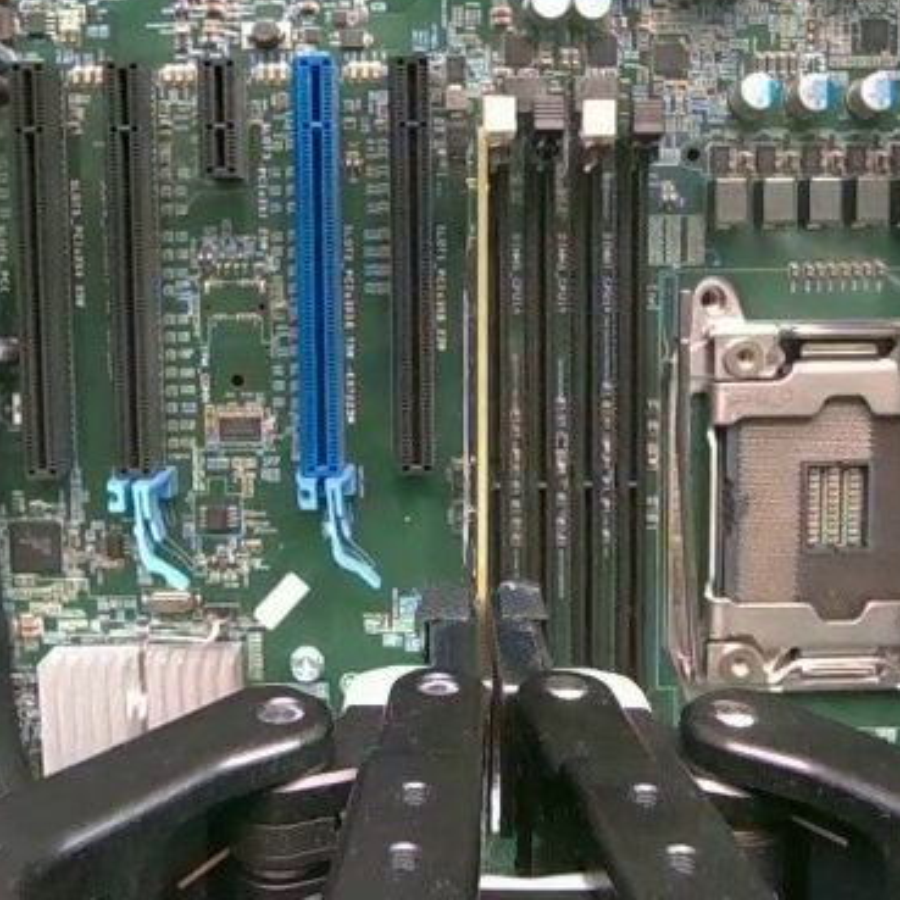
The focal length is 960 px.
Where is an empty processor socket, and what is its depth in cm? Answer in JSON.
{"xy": [837, 489], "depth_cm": 21.6}
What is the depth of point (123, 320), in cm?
20.9
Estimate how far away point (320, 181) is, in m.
0.208
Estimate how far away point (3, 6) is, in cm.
21.2
